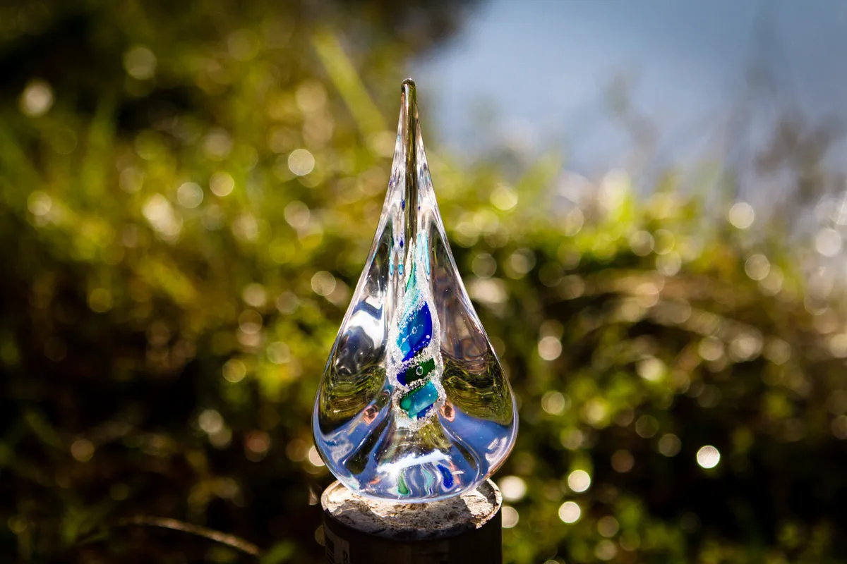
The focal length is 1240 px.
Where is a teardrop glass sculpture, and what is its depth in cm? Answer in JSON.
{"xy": [411, 357], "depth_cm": 41.6}
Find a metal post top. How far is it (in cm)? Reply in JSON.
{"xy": [412, 513], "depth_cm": 42.1}
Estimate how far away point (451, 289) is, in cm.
42.3
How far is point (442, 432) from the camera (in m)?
0.419
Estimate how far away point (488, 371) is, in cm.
42.2
